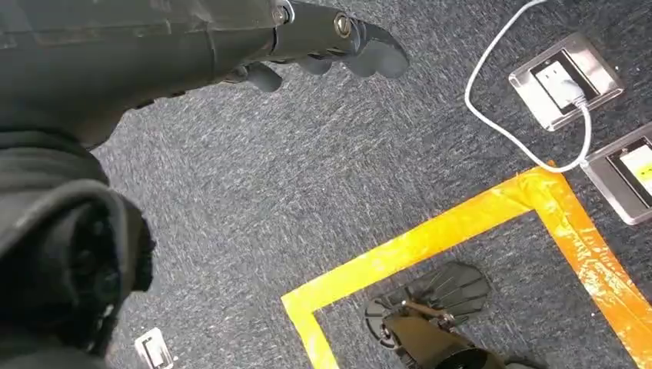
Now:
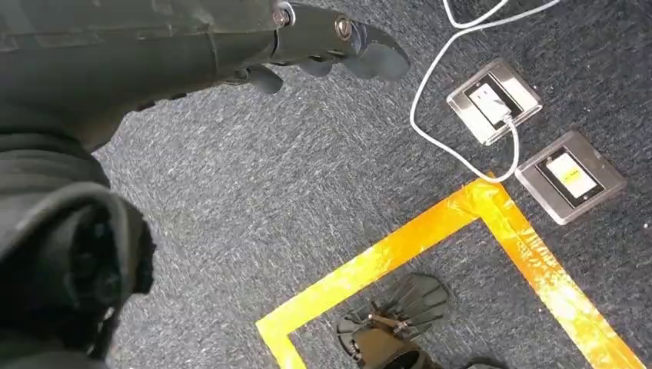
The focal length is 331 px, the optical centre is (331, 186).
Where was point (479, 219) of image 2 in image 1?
[532, 211]
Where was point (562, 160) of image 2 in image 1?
[640, 152]
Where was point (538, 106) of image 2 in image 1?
[618, 90]
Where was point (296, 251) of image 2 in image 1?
[328, 229]
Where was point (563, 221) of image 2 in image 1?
[632, 221]
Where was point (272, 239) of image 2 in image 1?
[304, 214]
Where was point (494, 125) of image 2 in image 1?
[562, 109]
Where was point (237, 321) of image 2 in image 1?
[262, 294]
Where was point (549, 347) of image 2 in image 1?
[598, 355]
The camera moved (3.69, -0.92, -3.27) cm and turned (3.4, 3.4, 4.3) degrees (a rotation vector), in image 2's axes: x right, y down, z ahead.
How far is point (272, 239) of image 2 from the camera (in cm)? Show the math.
Match in image 1: (304, 214)
Lens distortion: small
Corrected for the turn = (304, 214) rotated by (-3.4, -3.4, -4.3) degrees = (287, 237)
Shift in x = 287 - 272 = 15 px
Pixels from centre = 287 - 331 = -44 px
Depth = (focal length × move right - pixels from centre × move ahead) / shift = (331 × 3.69 - (-44) × (-3.27)) / 15 = (1221.39 - 143.88) / 15 = 1077.51 / 15 = 71.8 cm
